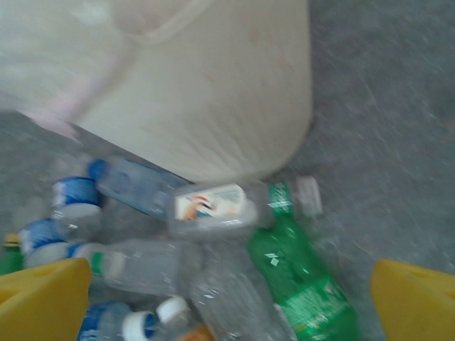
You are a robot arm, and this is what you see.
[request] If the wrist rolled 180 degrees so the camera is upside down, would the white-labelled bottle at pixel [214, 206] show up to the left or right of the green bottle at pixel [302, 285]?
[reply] Right
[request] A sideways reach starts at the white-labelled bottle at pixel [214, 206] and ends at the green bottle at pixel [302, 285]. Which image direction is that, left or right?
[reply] Right
